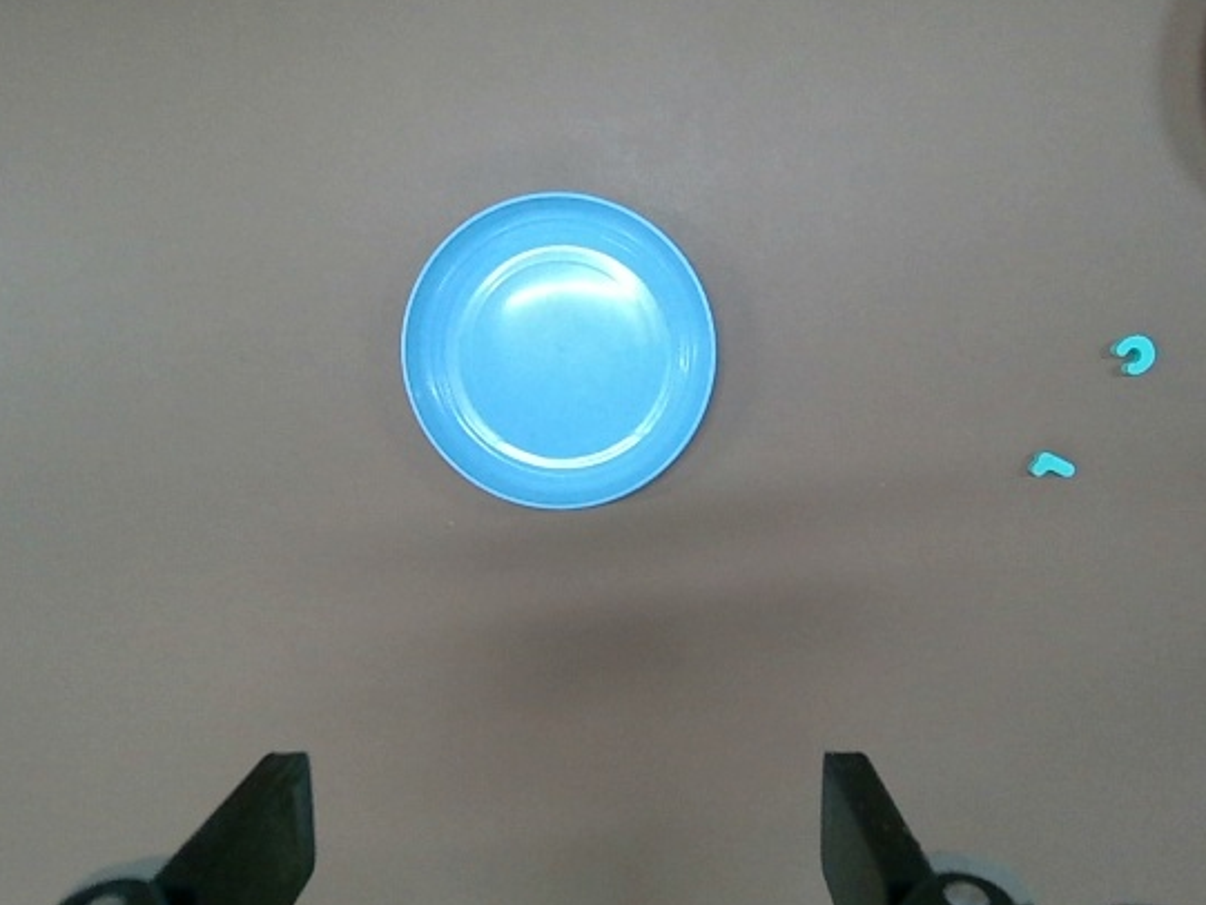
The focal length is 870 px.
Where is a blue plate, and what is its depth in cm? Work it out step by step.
Pixel: (560, 335)
Opposite edges: (402, 351), (714, 351)
Apparent span = 714 − 402 = 312 px
True span ≈ 19.7 cm
Distance = focal length × true span ÷ apparent span = 870 × 19.7 ÷ 312 = 54.9 cm
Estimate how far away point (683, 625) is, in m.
0.586
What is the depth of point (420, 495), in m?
0.580
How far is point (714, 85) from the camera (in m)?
0.538
